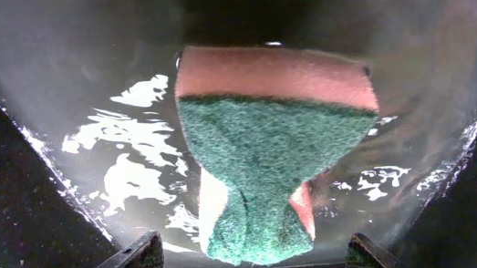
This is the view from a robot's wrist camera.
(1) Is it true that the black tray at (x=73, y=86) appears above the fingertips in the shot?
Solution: yes
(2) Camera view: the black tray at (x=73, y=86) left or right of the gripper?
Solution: left
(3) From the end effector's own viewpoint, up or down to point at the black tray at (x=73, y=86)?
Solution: up
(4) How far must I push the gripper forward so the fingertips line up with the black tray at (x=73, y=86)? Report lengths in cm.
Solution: 2.0
